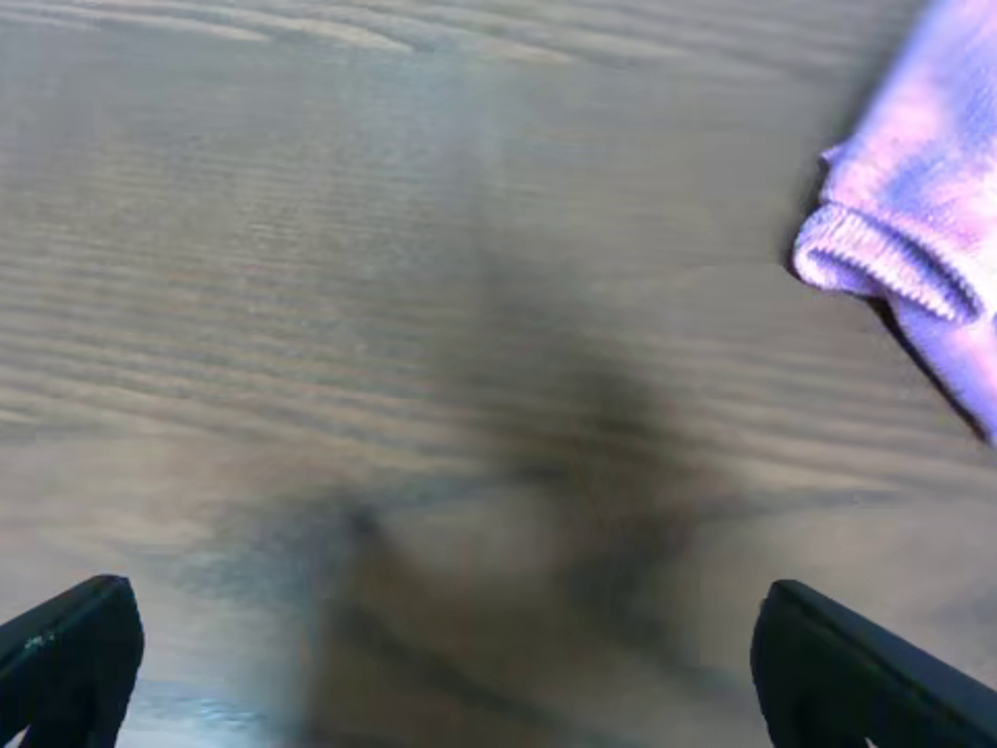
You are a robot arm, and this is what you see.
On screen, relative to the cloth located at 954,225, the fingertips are lower.
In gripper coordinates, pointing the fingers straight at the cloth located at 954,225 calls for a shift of 15.8 cm right and 2.3 cm up.
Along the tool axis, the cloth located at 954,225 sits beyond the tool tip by 13.4 cm.
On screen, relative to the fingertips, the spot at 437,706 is lower.
